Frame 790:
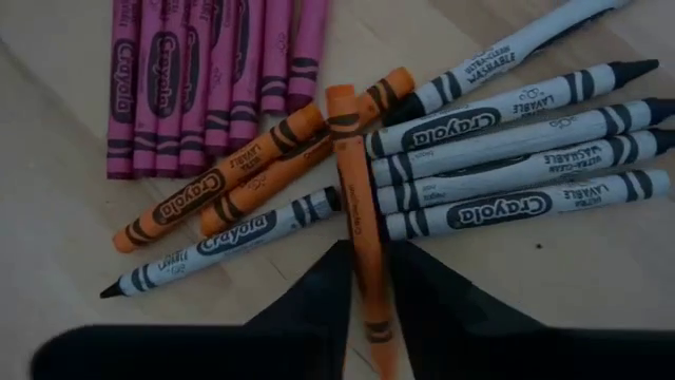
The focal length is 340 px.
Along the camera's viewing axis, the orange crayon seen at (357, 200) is 9.8 cm out.
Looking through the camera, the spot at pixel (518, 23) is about 10.3 cm away.
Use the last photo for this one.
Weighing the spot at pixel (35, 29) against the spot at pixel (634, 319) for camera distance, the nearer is the spot at pixel (634, 319).
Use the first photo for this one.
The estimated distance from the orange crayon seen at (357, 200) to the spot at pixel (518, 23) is 7.3 cm.
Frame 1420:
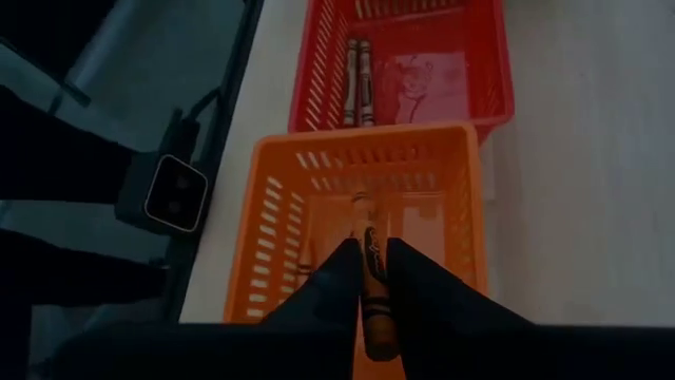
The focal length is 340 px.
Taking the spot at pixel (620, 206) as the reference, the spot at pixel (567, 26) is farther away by 4.9 cm.
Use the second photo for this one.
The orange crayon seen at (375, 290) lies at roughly 8.5 cm from the camera.
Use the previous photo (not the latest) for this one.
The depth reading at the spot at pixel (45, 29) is 12.8 cm.
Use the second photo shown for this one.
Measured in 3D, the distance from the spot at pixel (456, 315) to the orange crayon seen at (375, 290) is 2.7 cm.
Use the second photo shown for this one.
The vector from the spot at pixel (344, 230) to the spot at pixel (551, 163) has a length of 12.8 cm.
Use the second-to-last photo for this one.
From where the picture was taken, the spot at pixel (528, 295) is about 10.3 cm away.
